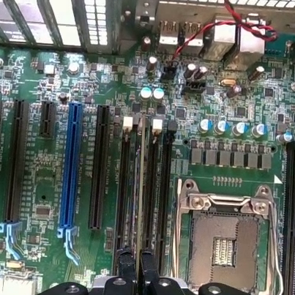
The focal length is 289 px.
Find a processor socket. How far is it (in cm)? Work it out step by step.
Location: (222, 241)
Opposite edges: (173, 236), (276, 245)
Size in pixels = √((276 - 173)² + (245 - 236)²) = 103 px
Real size ≈ 7.5 cm
Distance = focal length × real size / size in pixels = 289 × 7.5 / 103 = 21.0 cm
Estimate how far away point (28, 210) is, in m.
0.212
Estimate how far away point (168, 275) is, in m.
0.206
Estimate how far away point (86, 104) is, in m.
0.217
